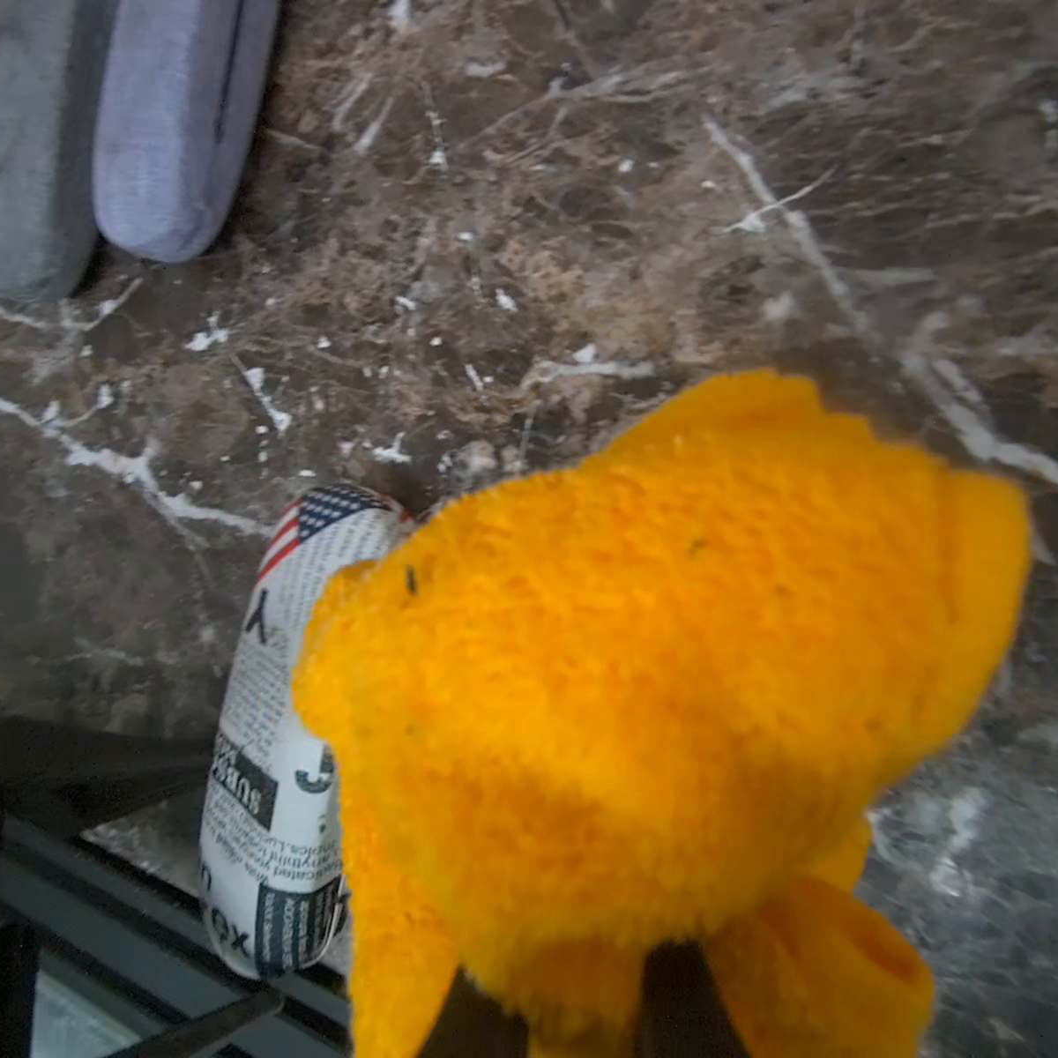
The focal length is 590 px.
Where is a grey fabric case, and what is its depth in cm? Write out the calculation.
Pixel: (189, 49)
Endpoints: (99, 108), (251, 136)
Apparent size = √((251 − 99)² + (136 − 108)²) = 155 px
Actual size ≈ 5.8 cm
Distance = focal length × actual size / apparent size = 590 × 5.8 / 155 = 22.1 cm
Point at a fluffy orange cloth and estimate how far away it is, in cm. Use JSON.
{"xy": [623, 689], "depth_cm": 6.5}
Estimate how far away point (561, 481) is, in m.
0.078
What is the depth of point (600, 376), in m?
0.196
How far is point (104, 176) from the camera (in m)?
0.231
